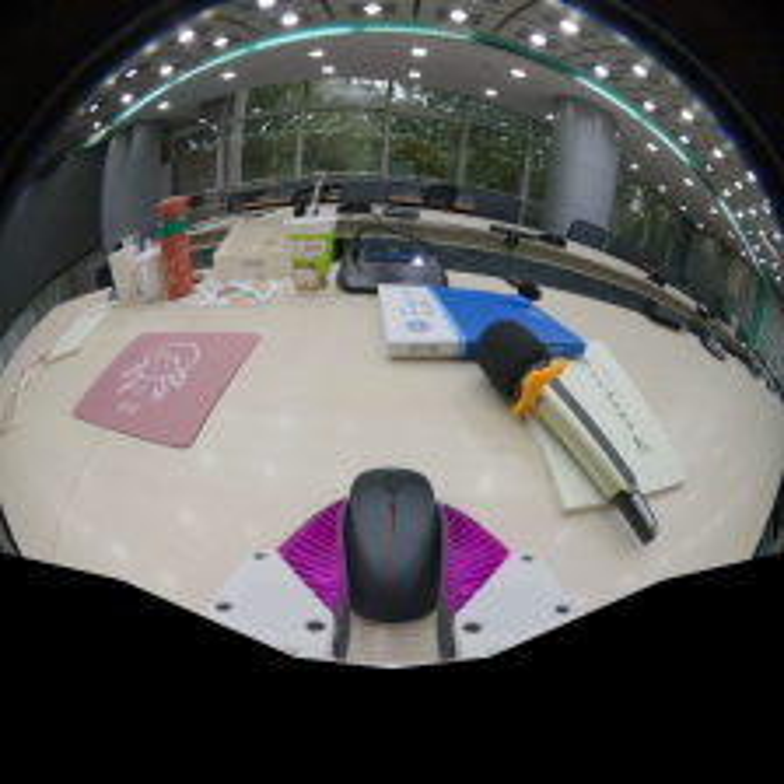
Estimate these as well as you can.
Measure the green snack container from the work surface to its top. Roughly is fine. approximately 13 cm
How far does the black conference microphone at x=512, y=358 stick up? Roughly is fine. approximately 7 cm
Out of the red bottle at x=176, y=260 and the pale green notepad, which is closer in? the pale green notepad
